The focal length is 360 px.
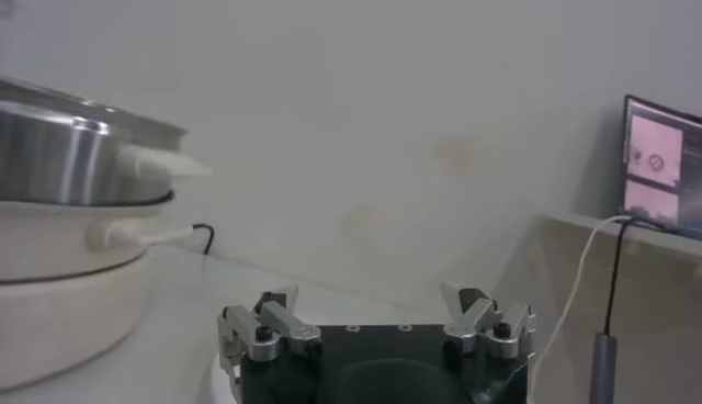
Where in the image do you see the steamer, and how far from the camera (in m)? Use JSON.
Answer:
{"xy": [66, 155], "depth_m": 0.252}

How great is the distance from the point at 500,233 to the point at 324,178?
14.74 inches

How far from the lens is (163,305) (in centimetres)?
45.8

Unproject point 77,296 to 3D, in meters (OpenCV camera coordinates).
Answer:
(-0.222, 0.072, 0.288)

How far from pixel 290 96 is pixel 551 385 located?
668 millimetres

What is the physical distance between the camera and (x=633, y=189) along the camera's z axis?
657 mm

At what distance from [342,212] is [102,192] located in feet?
1.484

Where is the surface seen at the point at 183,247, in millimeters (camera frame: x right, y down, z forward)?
(-317, 76, 671)

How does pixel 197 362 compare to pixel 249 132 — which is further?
pixel 249 132

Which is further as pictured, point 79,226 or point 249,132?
point 249,132

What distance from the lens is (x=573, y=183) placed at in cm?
74.6

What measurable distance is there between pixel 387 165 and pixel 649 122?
1.681 ft

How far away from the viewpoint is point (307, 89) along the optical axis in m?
0.657

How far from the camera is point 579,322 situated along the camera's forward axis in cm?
57.0

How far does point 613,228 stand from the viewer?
53.6 centimetres

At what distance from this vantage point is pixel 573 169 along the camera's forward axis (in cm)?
74.3

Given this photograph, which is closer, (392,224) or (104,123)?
(104,123)

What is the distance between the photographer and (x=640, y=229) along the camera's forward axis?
493 mm
